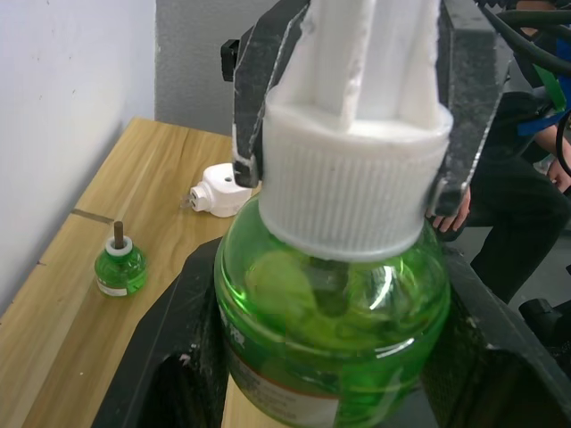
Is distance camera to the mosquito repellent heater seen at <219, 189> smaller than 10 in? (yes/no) no
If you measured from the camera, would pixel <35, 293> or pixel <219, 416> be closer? pixel <219, 416>
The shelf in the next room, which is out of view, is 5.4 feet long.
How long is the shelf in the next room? The shelf in the next room is 5.4 feet long.
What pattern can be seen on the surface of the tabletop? Wood grain
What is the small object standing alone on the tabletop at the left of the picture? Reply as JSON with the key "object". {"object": "small green bottle"}
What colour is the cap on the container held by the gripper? White
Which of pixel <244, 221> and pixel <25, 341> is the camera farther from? pixel <25, 341>
